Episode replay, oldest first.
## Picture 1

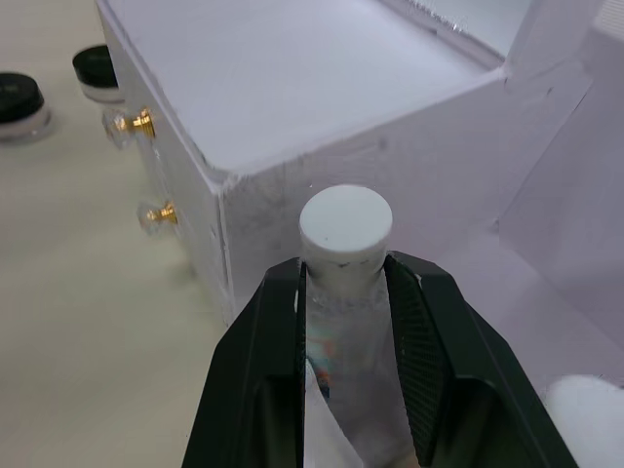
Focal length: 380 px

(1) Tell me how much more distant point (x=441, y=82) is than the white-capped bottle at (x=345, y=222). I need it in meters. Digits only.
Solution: 0.050
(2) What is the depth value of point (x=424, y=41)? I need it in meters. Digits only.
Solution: 0.163
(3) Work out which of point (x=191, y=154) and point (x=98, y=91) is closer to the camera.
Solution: point (x=191, y=154)
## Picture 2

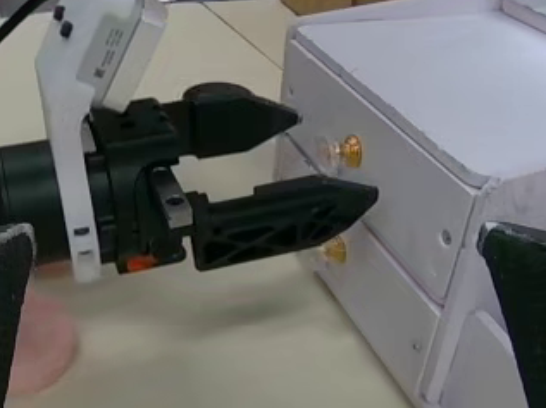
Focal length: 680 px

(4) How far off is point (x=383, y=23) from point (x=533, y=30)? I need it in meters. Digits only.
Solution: 0.077
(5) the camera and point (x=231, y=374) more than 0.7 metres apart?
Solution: No
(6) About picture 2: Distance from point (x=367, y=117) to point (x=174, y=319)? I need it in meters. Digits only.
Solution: 0.132
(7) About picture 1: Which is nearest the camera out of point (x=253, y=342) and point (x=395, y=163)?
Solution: point (x=253, y=342)
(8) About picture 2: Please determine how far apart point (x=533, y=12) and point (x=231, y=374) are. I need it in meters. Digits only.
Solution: 0.241
